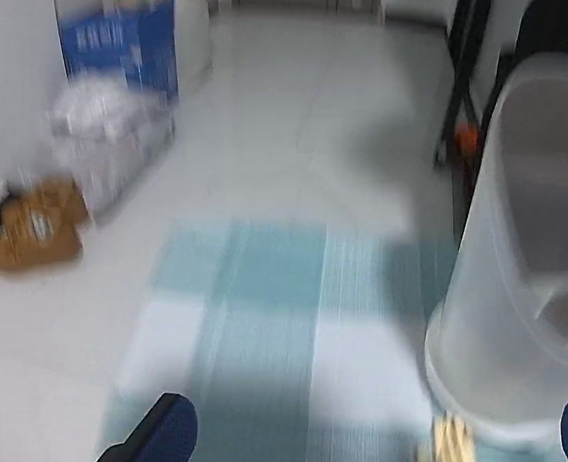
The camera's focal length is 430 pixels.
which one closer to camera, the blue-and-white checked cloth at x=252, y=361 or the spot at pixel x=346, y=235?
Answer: blue-and-white checked cloth at x=252, y=361
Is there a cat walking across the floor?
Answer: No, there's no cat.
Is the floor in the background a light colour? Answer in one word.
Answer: Yes
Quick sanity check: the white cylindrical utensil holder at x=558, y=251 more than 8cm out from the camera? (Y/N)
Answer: Y
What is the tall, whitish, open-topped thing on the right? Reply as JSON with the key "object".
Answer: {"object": "container"}
